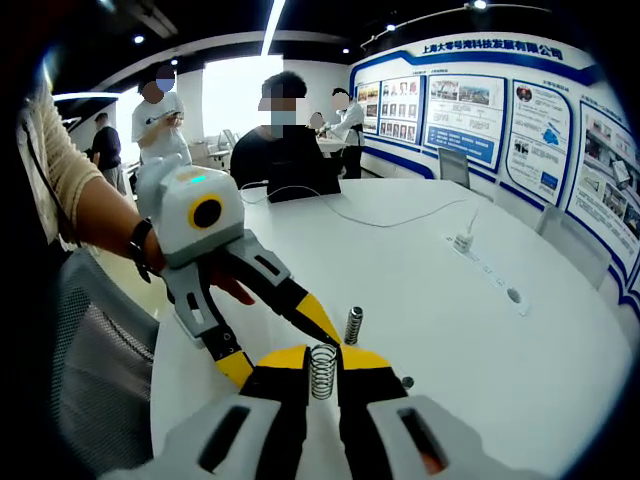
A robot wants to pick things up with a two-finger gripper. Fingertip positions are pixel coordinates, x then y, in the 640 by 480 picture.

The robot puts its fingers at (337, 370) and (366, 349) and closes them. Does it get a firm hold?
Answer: No

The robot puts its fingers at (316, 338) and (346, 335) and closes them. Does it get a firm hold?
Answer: No

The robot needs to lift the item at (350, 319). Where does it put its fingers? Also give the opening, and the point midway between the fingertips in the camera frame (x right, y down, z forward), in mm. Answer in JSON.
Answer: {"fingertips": [[336, 318], [371, 338]], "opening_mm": 47, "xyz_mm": [32, 89, 218]}

